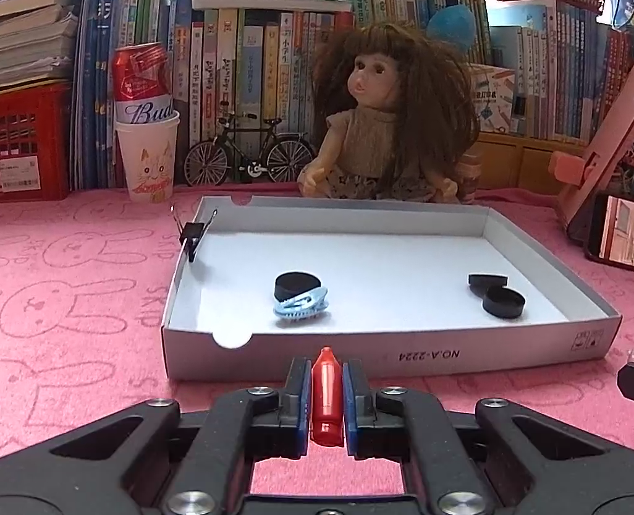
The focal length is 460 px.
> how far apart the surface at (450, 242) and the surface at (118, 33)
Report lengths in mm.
457 mm
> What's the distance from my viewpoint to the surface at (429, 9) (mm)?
588 mm
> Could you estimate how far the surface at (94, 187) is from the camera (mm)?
548 mm
